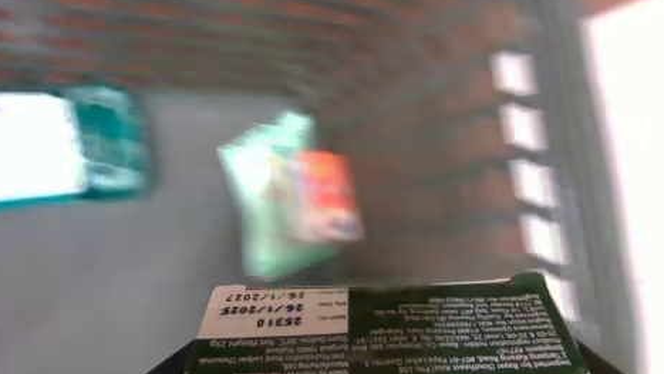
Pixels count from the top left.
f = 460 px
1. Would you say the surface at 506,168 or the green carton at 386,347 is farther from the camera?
The surface at 506,168, I'd say.
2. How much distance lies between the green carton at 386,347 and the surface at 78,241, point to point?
Around 30.5 centimeters, point to point.
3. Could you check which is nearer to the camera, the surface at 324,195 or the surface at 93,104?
It's the surface at 93,104.
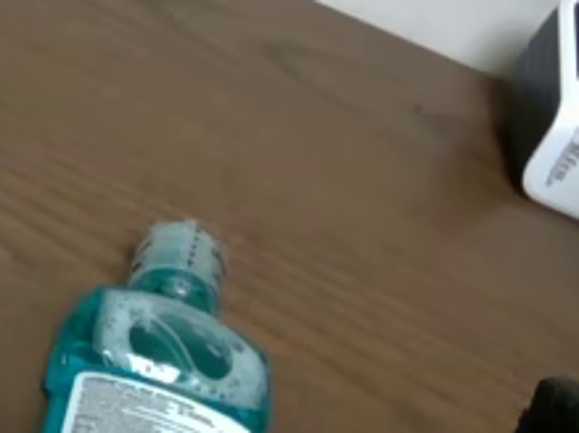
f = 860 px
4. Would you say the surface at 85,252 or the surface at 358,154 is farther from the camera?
The surface at 358,154, I'd say.
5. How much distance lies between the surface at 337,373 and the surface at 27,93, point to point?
Around 18.5 centimeters, point to point.
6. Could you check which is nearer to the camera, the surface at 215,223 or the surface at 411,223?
It's the surface at 215,223.
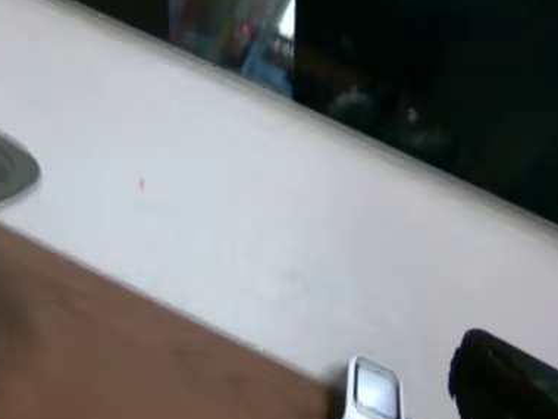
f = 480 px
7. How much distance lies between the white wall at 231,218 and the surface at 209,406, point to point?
Around 27.1 centimeters, point to point.
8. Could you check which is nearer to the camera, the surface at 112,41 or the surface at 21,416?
It's the surface at 21,416.
